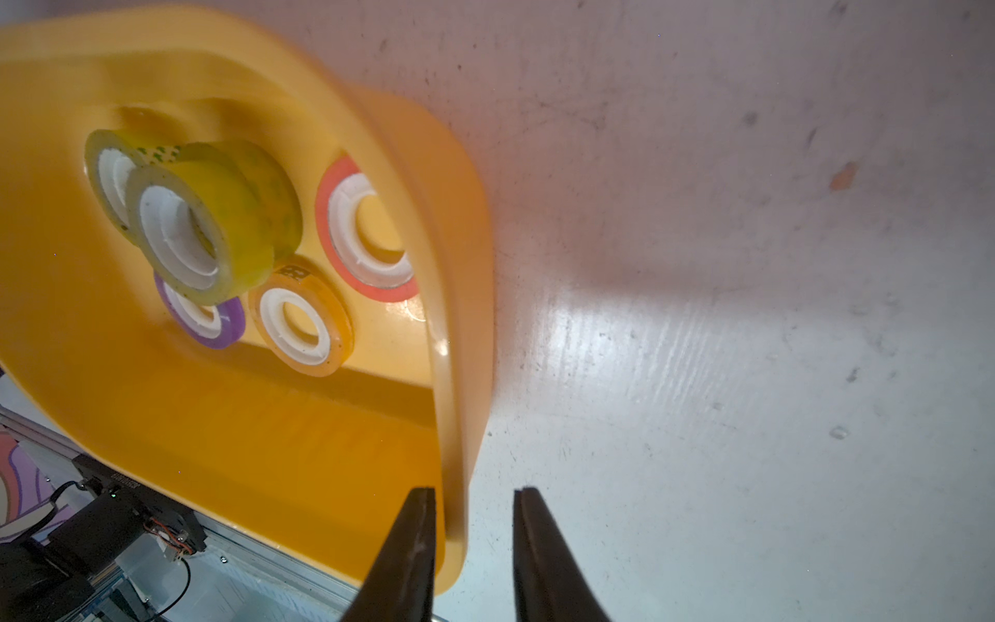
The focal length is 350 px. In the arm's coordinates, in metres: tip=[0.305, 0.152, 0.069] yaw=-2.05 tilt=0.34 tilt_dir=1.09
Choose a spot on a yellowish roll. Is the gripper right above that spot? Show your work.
Yellowish roll: pixel (292, 286)
Spot straight below the gripper: (534, 377)
Gap right in the image ≈ -0.112 m
Gap up in the image ≈ 0.026 m
Image right, in the arm's axes = (cos(yaw), sin(yaw)) = (cos(-2.05), sin(-2.05)) = (-0.461, -0.887)
Image up, in the arm's axes = (-sin(yaw), cos(yaw)) = (0.887, -0.461)
Move = gap right × image right + gap up × image up = -0.112 × (-0.461, -0.887) + 0.026 × (0.887, -0.461) = (0.075, 0.087) m
Goal = tip + move = (0.305, 0.152) + (0.075, 0.087) = (0.380, 0.239) m
Length of the move = √(0.075² + 0.087²) = 0.115 m
Lined up (within 0.02 m)? 0.115 ≥ 0.02, so no
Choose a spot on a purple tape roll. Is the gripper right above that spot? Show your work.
Purple tape roll: pixel (215, 331)
Spot straight below the gripper: (534, 377)
Gap right in the image ≈ -0.179 m
Gap up in the image ≈ -0.009 m, ignoring height (the point only appears above the landing spot because of the viewpoint)
Image right, in the arm's axes = (cos(yaw), sin(yaw)) = (cos(-2.05), sin(-2.05)) = (-0.461, -0.887)
Image up, in the arm's axes = (-sin(yaw), cos(yaw)) = (0.887, -0.461)
Move = gap right × image right + gap up × image up = -0.179 × (-0.461, -0.887) + (-0.009) × (0.887, -0.461) = (0.075, 0.163) m
Goal = tip + move = (0.305, 0.152) + (0.075, 0.163) = (0.380, 0.315) m
Length of the move = √(0.075² + 0.163²) = 0.179 m
Lined up (within 0.02 m)? 0.179 ≥ 0.02, so no
